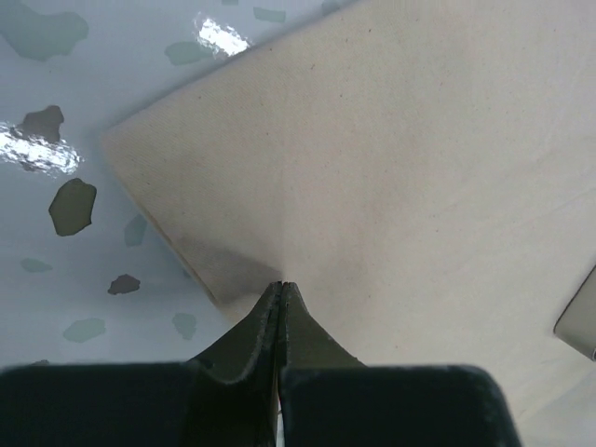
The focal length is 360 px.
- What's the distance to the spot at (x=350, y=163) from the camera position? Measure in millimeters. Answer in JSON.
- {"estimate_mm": 145}
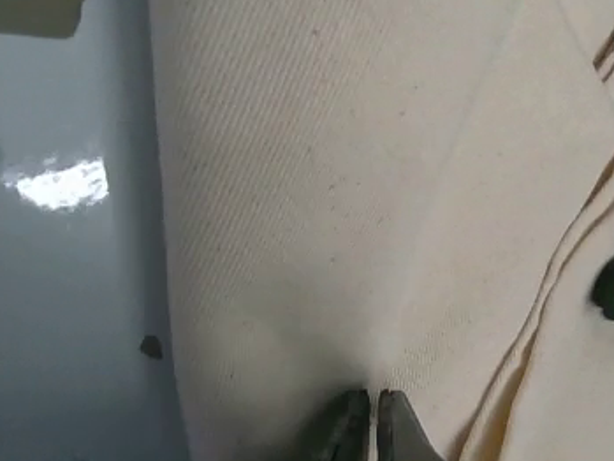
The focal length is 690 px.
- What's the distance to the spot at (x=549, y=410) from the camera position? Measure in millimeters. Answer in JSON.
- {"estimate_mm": 187}
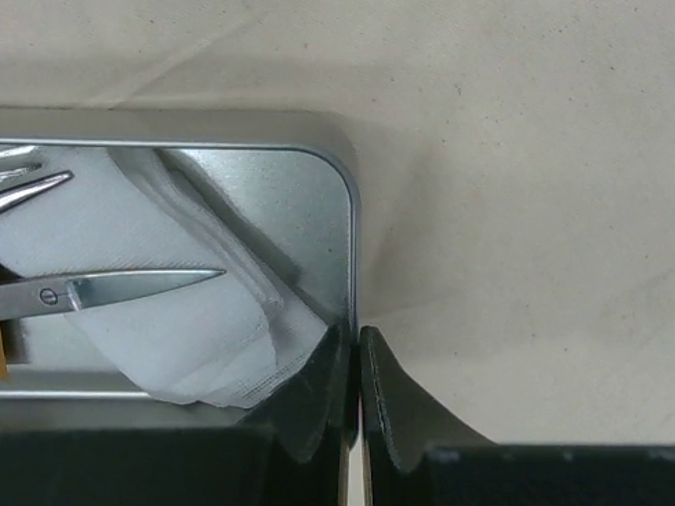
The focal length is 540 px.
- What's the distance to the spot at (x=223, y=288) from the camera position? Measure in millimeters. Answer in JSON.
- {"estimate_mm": 140}
